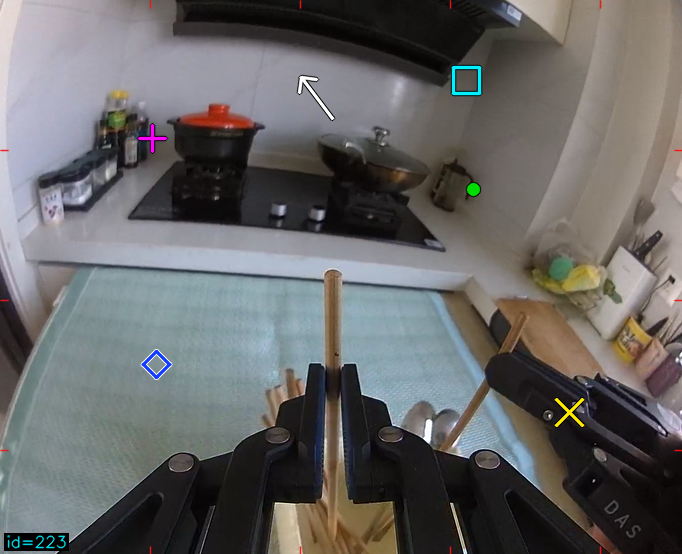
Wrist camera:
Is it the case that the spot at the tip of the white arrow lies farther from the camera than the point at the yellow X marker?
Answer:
Yep.
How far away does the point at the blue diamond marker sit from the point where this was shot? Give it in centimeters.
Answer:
37.1 cm.
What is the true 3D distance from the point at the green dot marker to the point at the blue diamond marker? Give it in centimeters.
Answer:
107.6 cm.
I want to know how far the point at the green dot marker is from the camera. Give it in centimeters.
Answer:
102.3 cm.
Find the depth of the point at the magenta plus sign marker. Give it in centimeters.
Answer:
83.9 cm.
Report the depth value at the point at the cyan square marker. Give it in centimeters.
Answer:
95.2 cm.
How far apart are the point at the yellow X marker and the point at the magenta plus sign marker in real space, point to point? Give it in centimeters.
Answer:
116.6 cm.
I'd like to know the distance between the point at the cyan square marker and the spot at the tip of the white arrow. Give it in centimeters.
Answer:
62.0 cm.
